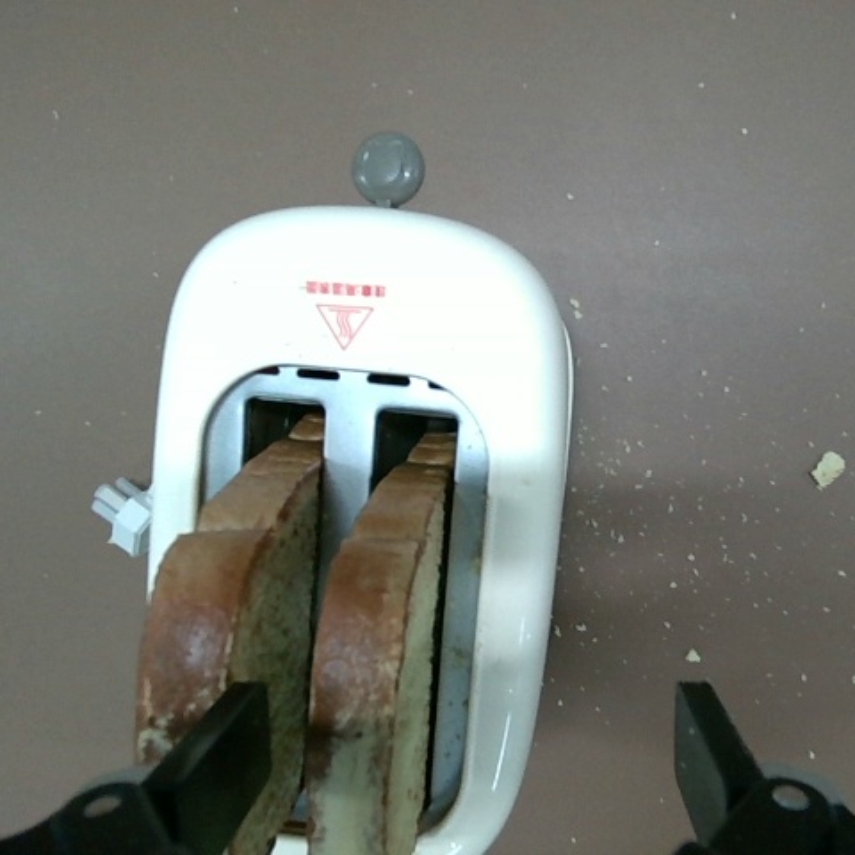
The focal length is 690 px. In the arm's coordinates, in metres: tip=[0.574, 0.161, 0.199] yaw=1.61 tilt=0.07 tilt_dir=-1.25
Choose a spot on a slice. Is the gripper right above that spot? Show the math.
Slice: at (232, 597)
Spot straight below the gripper: (492, 626)
Error right in the image ≈ -0.052 m
Error up in the image ≈ 0.028 m
Image right, in the arm's axes = (cos(yaw), sin(yaw)) = (cos(1.61), sin(1.61)) = (-0.039, 0.999)
Image up, in the arm's axes = (-sin(yaw), cos(yaw)) = (-0.999, -0.039)
Move = error right × image right + error up × image up = -0.052 × (-0.039, 0.999) + 0.028 × (-0.999, -0.039) = (-0.026, -0.053) m
New position = tip + move = (0.574, 0.161) + (-0.026, -0.053) = (0.548, 0.108) m
Length of the move = √((-0.026)² + (-0.053)²) = 0.059 m
Lined up (within 0.02 m)? 0.059 ≥ 0.02, so no
